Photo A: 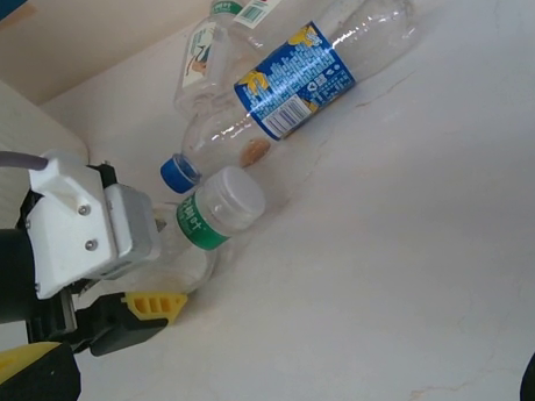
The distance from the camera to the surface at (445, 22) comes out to 0.338 m.
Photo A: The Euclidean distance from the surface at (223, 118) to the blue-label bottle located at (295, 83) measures 0.064 m.
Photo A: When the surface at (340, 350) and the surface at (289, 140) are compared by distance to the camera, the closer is the surface at (340, 350).
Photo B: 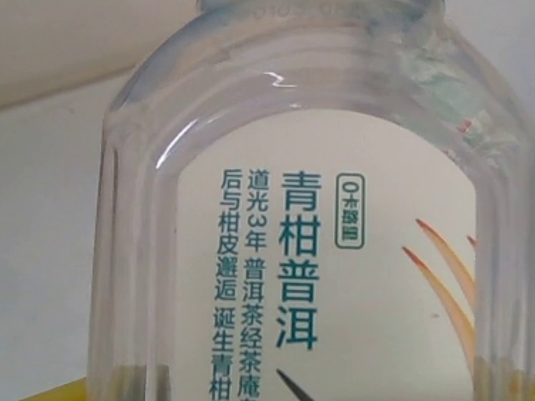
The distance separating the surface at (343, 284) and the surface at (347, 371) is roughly 0.011 m.
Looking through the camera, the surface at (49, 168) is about 0.405 m away.
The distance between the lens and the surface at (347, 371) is 0.074 m.
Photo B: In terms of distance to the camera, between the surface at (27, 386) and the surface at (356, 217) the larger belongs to the surface at (27, 386).
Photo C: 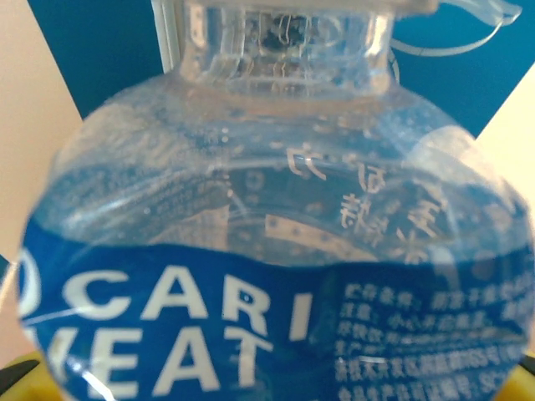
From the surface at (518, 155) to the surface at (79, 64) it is 0.344 m.
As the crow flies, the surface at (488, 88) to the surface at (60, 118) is 0.319 m.
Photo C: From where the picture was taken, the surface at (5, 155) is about 0.224 m away.
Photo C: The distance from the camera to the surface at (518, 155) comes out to 0.255 m.
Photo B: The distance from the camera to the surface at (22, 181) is 0.401 m.
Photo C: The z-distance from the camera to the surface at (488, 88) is 0.235 m.
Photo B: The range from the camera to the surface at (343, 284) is 0.076 m.
